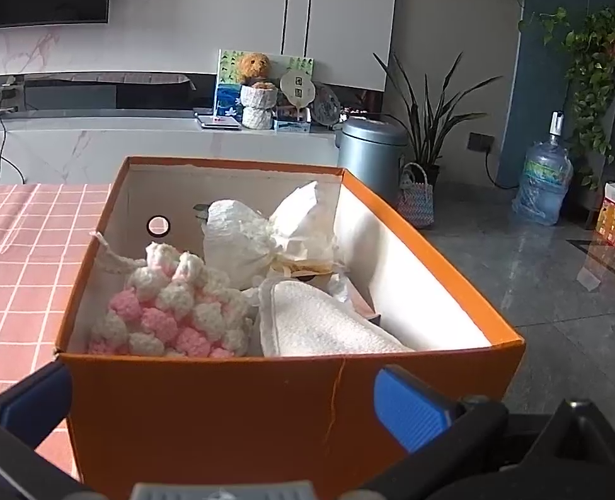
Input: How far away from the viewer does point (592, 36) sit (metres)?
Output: 2.05
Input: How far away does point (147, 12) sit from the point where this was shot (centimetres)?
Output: 164
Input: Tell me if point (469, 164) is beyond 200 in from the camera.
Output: No
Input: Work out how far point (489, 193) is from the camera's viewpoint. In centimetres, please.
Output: 247
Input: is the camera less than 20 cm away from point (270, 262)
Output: No
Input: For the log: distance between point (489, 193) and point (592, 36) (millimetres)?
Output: 1106
